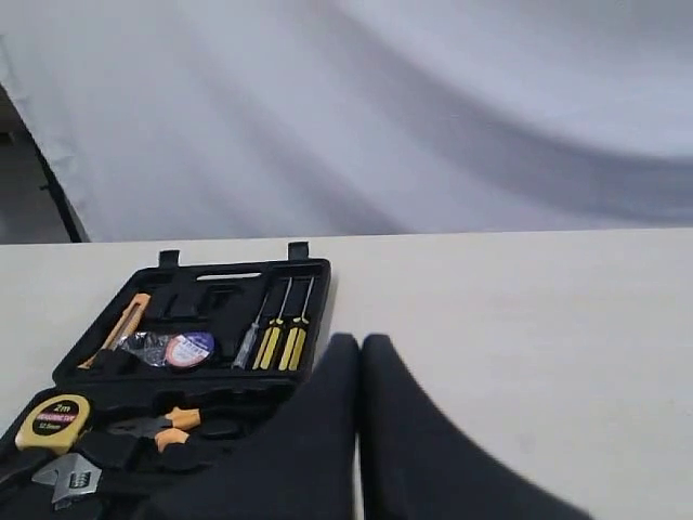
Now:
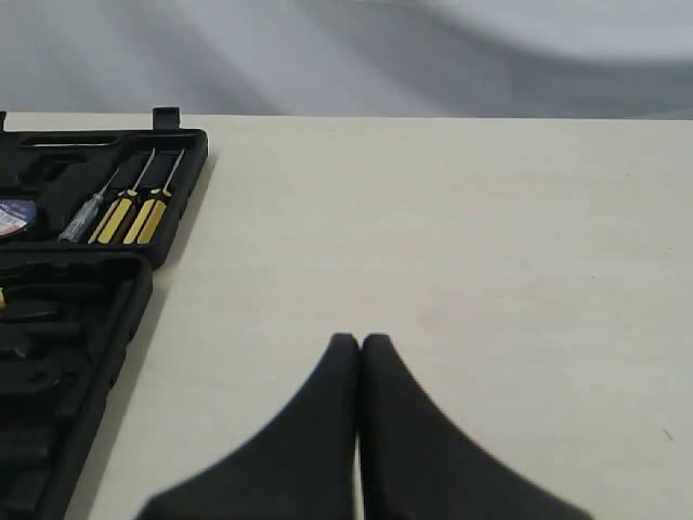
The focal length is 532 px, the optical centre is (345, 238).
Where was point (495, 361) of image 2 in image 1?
[584, 482]
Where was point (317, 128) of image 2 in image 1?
[420, 246]
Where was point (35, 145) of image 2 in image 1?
[203, 278]
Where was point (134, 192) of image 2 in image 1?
[281, 320]
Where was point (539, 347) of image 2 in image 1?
[624, 469]
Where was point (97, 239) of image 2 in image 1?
[260, 366]
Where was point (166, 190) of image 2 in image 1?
[304, 317]
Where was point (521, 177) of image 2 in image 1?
[608, 293]
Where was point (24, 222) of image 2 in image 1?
[207, 352]
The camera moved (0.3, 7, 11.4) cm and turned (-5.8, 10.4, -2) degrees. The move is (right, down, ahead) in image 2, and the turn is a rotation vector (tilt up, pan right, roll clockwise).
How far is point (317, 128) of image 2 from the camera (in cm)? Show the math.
In image 1: (420, 246)
Lens distortion: small
Corrected for the turn = (420, 246) rotated by (5.8, -10.4, 2) degrees = (324, 193)
Parallax in y = 193 - 128 = 65 px
Pixels from centre = 193 - 238 = -45 px
Depth = (focal length * move down - pixels from centre * move ahead) / parallax = (532 * 7 - (-45) * 11.4) / 65 = (3724 - (-513)) / 65 = 4237 / 65 = 65.2 cm
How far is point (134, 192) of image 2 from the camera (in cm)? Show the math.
In image 1: (281, 320)
Lens distortion: small
Corrected for the turn = (281, 320) rotated by (5.8, -10.4, 2) degrees = (179, 263)
Parallax in y = 263 - 192 = 71 px
Pixels from centre = 263 - 238 = 25 px
Depth = (focal length * move down - pixels from centre * move ahead) / parallax = (532 * 7 - 25 * 11.4) / 71 = (3724 - 285) / 71 = 3439 / 71 = 48.4 cm
